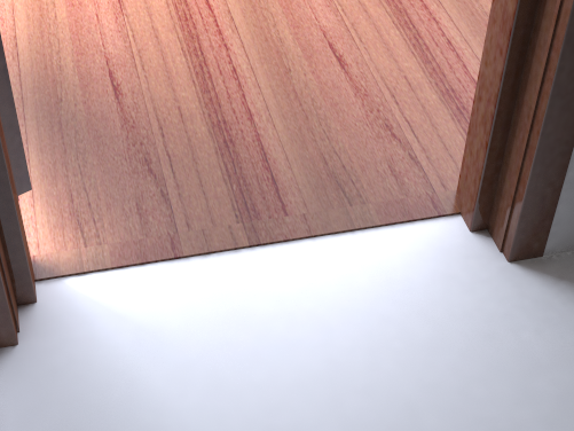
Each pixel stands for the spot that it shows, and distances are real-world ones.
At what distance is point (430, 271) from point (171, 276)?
15.6 inches

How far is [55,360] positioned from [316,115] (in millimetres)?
685

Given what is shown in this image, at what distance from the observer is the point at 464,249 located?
5.26 ft

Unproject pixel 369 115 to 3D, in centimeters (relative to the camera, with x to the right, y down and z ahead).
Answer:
(15, -18, 184)

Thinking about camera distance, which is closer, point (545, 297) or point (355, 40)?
point (545, 297)

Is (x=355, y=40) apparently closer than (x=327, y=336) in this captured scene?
No

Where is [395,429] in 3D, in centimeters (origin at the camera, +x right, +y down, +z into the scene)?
(14, 28, 135)

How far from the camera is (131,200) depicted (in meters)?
1.66

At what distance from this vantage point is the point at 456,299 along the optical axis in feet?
5.00

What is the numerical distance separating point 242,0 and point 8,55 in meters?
0.49

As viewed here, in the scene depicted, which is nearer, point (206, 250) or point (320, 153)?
point (206, 250)

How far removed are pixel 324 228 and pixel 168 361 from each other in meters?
0.35

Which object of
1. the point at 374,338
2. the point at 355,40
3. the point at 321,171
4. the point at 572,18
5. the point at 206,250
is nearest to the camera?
the point at 572,18

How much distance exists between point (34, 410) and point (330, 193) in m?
0.61

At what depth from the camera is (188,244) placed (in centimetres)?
159

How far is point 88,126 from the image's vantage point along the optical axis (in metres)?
1.80

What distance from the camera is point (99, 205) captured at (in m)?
1.65

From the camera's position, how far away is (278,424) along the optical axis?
1.35m

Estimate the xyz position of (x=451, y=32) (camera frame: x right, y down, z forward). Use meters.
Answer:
(0.33, -0.36, 2.05)

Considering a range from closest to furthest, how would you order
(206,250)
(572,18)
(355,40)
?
1. (572,18)
2. (206,250)
3. (355,40)

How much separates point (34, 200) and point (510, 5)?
2.65 ft

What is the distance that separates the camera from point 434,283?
1547mm

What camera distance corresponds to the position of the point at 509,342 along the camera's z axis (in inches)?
57.7
